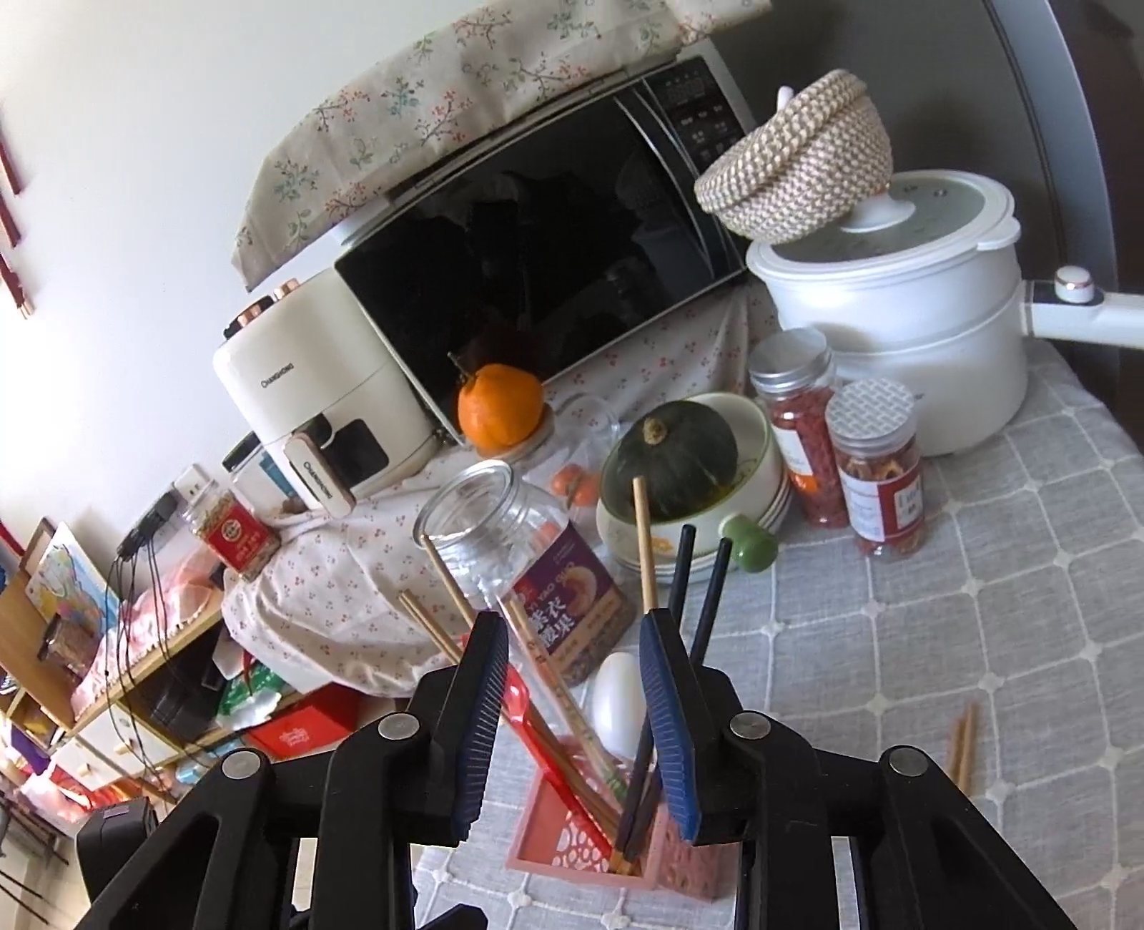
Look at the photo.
Which is the far one, the black chopstick at (649, 802) or the green squash at (685, 450)?
The green squash.
Can you measure the green squash at (685, 450) to the white pot at (915, 292)? I need it in mm.
205 mm.
the depth at the microwave at (565, 230)? I need it in mm.
500 mm.
What's the distance from my viewpoint to the white pot at (915, 292)? I need it in mm.
271 mm.
